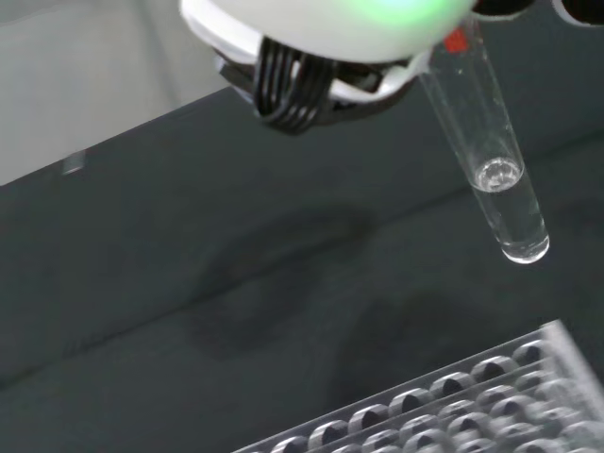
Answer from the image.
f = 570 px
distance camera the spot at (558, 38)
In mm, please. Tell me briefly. The depth is 608 mm.
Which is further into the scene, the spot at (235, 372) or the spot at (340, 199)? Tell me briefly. the spot at (340, 199)
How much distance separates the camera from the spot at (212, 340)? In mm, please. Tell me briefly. It's about 492 mm away.
